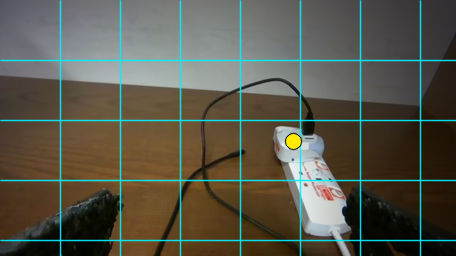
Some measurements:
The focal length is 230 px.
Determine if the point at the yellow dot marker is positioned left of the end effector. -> No
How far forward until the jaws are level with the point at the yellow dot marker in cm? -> It's 23.5cm.
